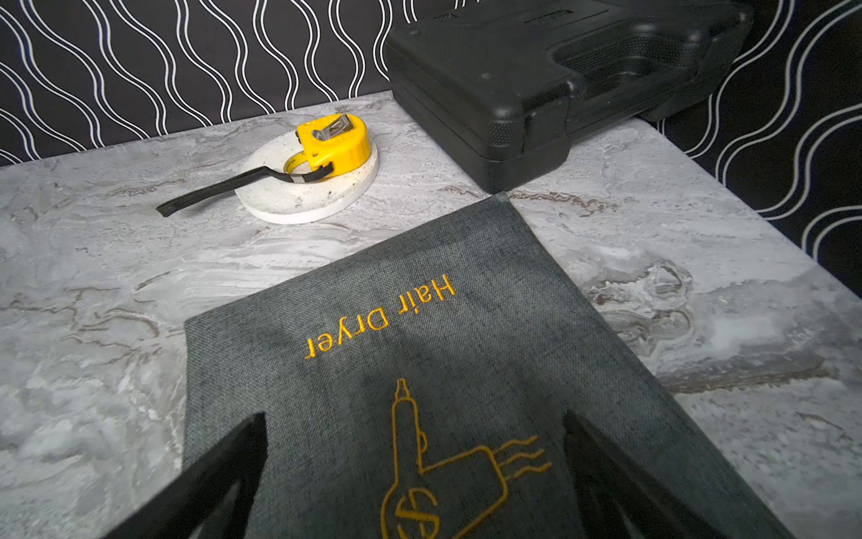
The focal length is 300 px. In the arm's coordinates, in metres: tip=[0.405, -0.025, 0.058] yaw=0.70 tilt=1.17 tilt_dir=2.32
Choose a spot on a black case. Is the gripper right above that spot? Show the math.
Black case: pixel (560, 70)
Going straight down, the gripper lands at: (429, 464)
Offset right in the image ≈ 0.096 m
Offset up in the image ≈ 0.201 m
Image right, in the arm's axes = (cos(yaw), sin(yaw)) = (cos(0.70), sin(0.70)) = (0.765, 0.644)
Image up, in the arm's axes = (-sin(yaw), cos(yaw)) = (-0.644, 0.765)
Move = offset right * image right + offset up * image up = 0.096 * (0.765, 0.644) + 0.201 * (-0.644, 0.765) = (-0.056, 0.216) m
Target = tip + move = (0.405, -0.025) + (-0.056, 0.216) = (0.349, 0.191) m
Length of the move = sqrt((-0.056)^2 + 0.216^2) = 0.223 m
Lined up (within 0.02 m)? 0.223 >= 0.02, so no
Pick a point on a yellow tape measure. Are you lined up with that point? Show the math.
Yellow tape measure: pixel (333, 140)
Going straight down, the gripper lands at: (429, 464)
Offset right in the image ≈ -0.072 m
Offset up in the image ≈ 0.205 m
Image right, in the arm's axes = (cos(yaw), sin(yaw)) = (cos(0.70), sin(0.70)) = (0.765, 0.644)
Image up, in the arm's axes = (-sin(yaw), cos(yaw)) = (-0.644, 0.765)
Move = offset right * image right + offset up * image up = -0.072 * (0.765, 0.644) + 0.205 * (-0.644, 0.765) = (-0.187, 0.110) m
Target = tip + move = (0.405, -0.025) + (-0.187, 0.110) = (0.218, 0.085) m
Length of the move = sqrt((-0.187)^2 + 0.110^2) = 0.217 m
Lined up (within 0.02 m)? 0.217 >= 0.02, so no
